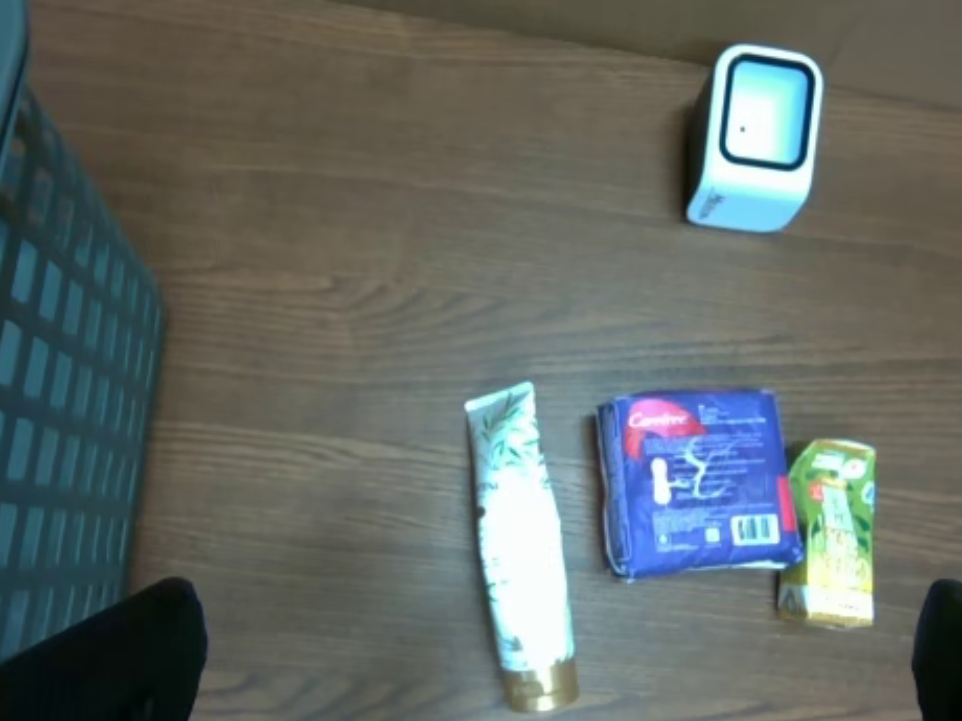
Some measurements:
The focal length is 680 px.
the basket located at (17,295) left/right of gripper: left
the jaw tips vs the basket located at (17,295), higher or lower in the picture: lower
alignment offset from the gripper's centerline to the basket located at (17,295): left by 222 millimeters, down by 20 millimeters
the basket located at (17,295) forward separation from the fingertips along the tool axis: 195 millimeters
